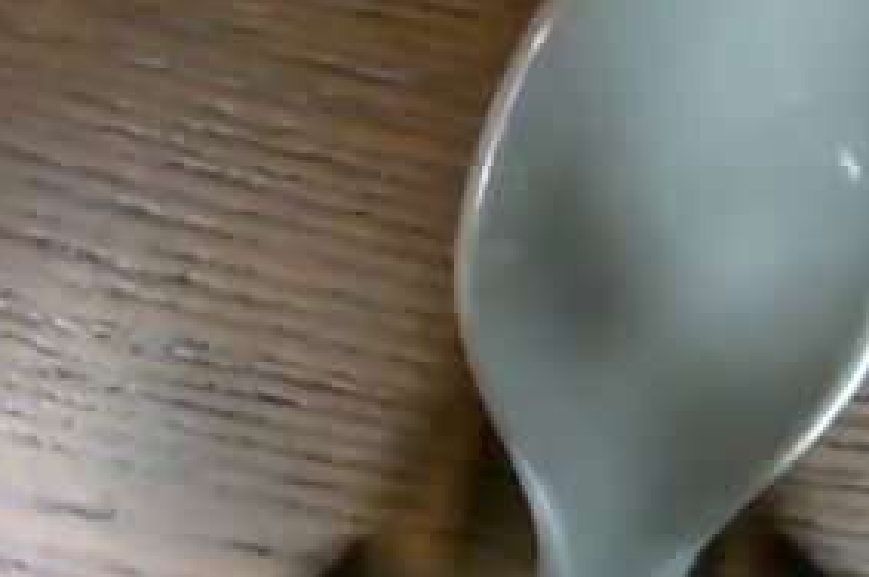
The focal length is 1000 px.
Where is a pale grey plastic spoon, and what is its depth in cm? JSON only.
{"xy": [695, 201], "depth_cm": 7.0}
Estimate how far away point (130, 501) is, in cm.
9.7
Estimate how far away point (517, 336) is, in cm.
7.4
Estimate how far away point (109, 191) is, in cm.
8.3
